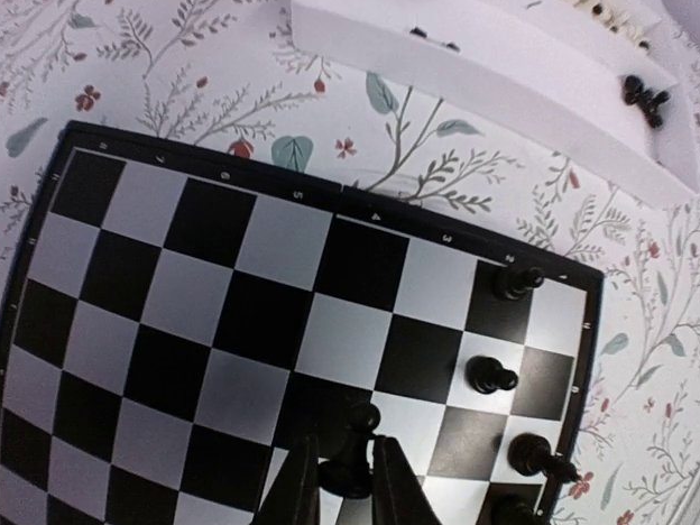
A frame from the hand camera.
Prompt: In this picture, how far from the camera is pixel (508, 49)? Use meters. Digits only.
Response: 0.201

Prompt: Length of the straight line joining pixel (515, 160) and pixel (508, 49)? Use meters. Digits only.
Response: 0.080

Prompt: Please compare pixel (329, 348) and pixel (515, 160) and say which is nearer to the camera.
Response: pixel (329, 348)

Prompt: Range to pixel (407, 193)? Use meters. Digits only.
Response: 0.177

